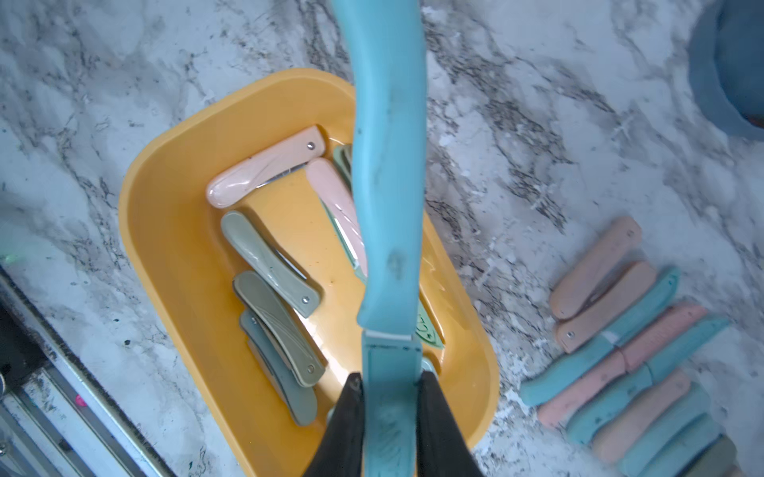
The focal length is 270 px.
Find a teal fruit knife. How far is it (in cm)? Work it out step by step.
Position in the image: (569, 368)
Opposite edges: (523, 402), (678, 281)
Size in the image = √((678 − 523)² + (402 − 281)²) = 197 px
Physical size ≈ 16.9 cm
Depth = focal length × physical size ÷ size in the image = 270 × 16.9 ÷ 197 = 23.2 cm
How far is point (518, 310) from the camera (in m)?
0.232
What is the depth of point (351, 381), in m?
0.088
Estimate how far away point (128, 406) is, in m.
0.217
